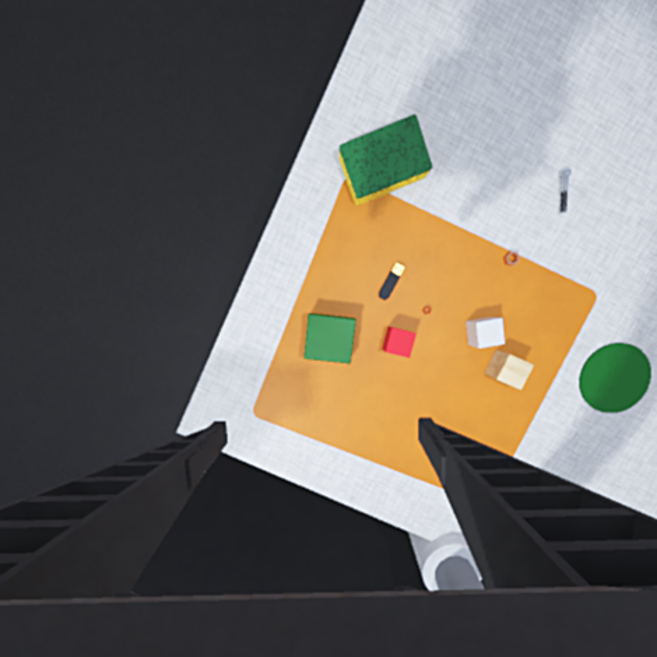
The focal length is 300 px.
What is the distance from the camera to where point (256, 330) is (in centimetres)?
40.5

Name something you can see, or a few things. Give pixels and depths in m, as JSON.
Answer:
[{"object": "USB stick", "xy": [390, 281], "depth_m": 0.385}, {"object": "sponge", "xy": [385, 160], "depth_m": 0.355}, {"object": "cube", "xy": [399, 341], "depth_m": 0.368}, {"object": "bolt", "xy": [564, 189], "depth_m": 0.372}, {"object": "nut", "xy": [515, 259], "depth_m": 0.384}, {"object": "block", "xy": [329, 338], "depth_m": 0.367}]

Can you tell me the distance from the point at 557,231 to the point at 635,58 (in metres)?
0.214

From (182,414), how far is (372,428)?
106.3 cm

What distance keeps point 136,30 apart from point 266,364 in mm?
1379

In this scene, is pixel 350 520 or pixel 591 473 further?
pixel 350 520

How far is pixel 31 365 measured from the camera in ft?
4.027

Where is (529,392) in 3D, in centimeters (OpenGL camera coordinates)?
(28.1, -9.2, -39.9)

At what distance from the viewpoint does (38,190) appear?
117.8 cm

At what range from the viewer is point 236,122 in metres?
1.141

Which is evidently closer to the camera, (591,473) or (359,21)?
(359,21)

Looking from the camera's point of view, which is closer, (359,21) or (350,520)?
(359,21)

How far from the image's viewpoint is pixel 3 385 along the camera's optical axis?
1236 mm

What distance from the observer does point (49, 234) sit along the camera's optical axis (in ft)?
3.898

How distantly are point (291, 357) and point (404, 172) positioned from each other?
261mm

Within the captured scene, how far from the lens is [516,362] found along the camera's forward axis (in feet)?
1.187

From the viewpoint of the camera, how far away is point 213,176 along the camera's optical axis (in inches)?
45.52

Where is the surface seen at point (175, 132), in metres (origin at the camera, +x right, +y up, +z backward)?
(-0.531, 0.676, -1.149)
